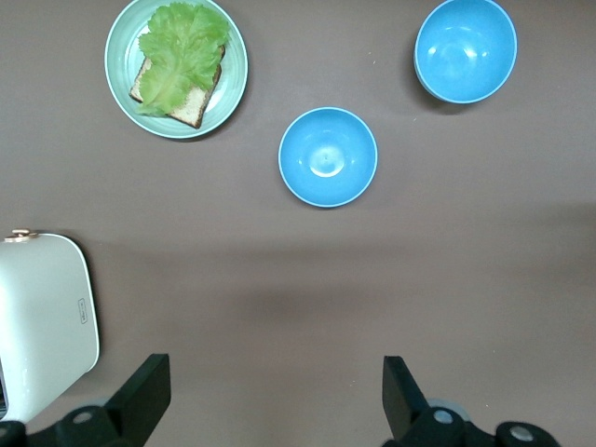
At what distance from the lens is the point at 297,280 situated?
57.2cm

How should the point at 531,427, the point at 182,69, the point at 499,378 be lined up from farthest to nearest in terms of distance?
1. the point at 499,378
2. the point at 182,69
3. the point at 531,427

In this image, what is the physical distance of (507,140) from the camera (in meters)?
0.537

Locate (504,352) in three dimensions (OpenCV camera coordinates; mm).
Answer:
(334, 205, 589)

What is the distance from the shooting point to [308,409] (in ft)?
1.990

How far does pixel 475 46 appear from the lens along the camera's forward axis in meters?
0.510

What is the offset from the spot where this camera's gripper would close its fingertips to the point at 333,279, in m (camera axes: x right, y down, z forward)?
(0.062, 0.020, 0.407)

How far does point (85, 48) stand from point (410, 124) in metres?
0.488

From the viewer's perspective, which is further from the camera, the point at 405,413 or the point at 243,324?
the point at 243,324

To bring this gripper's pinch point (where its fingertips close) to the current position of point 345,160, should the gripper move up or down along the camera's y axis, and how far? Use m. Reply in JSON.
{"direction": "up", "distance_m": 0.160}

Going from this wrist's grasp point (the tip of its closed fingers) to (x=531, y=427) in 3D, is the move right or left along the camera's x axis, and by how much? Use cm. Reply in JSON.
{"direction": "right", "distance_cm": 7.2}

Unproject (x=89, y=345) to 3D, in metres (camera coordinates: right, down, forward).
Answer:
(-0.327, 0.182, 0.554)

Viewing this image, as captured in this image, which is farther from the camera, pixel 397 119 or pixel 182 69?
pixel 397 119

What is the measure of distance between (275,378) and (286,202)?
0.293 m

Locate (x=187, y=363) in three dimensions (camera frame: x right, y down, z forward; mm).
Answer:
(-188, 226, 595)

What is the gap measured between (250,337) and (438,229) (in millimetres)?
344

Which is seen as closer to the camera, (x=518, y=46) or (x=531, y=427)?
(x=531, y=427)

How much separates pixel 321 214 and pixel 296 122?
145mm

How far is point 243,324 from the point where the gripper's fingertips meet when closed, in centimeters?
43.8

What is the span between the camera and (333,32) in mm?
515

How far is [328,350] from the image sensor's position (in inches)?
23.20

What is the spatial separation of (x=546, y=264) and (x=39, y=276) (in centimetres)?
73.2

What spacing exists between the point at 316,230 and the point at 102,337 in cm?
39.3

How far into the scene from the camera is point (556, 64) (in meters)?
0.520

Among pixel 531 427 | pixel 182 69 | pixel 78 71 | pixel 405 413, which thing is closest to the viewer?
pixel 531 427

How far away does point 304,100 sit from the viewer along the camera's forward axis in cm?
53.0

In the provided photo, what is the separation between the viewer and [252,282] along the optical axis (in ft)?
1.878
